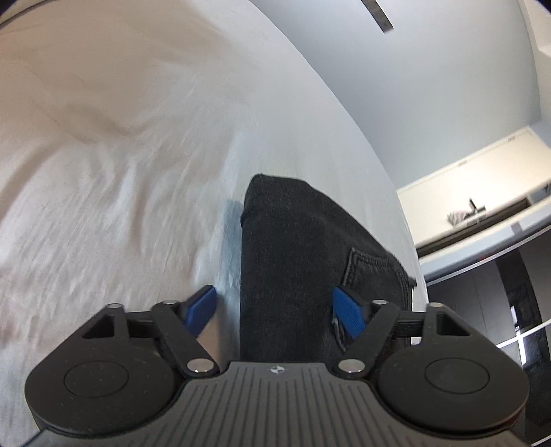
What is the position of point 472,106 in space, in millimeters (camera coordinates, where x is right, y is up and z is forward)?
(1661, 1033, 1495)

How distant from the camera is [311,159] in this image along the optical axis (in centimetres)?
36.2

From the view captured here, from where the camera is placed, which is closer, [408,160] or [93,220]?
[93,220]

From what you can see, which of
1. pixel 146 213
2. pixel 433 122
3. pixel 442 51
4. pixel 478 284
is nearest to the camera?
pixel 146 213

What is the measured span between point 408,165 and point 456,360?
2431 mm

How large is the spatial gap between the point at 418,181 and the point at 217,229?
2.54 meters

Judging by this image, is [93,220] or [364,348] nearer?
[364,348]

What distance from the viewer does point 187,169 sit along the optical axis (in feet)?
0.54

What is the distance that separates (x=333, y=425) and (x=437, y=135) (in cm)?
239.6

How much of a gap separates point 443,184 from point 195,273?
7.976ft

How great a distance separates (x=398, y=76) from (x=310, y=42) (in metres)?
0.69

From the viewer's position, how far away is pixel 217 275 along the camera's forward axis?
5.94 inches

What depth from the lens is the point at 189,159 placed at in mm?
170

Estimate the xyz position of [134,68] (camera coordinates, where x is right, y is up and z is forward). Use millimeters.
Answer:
(-112, 127, 151)

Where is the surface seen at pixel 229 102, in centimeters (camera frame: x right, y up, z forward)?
(-4.9, 13.2, 24.1)

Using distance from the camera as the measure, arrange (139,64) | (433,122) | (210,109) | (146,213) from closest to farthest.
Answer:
(146,213)
(139,64)
(210,109)
(433,122)

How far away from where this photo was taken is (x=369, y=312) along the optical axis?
0.328 feet

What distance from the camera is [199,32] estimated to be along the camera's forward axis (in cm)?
25.3

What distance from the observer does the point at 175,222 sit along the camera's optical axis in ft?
0.46

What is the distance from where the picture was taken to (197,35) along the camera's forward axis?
0.801ft

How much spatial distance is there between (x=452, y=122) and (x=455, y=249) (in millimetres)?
1078

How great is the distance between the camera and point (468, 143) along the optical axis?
178.5 centimetres
